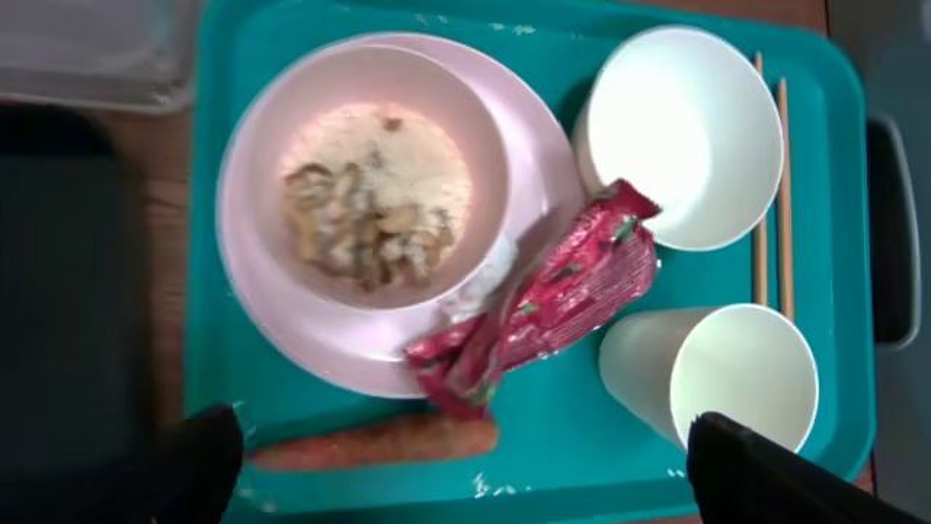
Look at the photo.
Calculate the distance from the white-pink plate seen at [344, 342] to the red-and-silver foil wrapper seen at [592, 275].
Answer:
Roughly 12.5cm
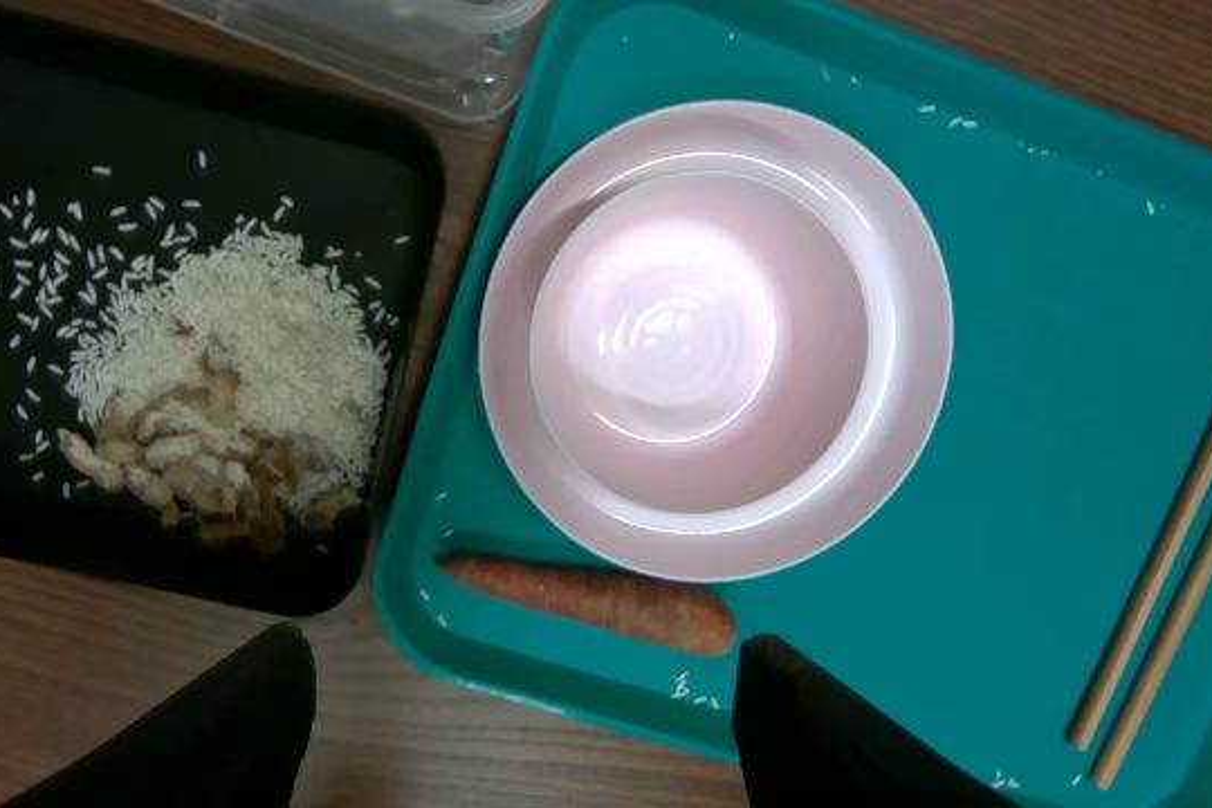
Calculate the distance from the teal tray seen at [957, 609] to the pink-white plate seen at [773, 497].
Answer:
Roughly 11.0cm
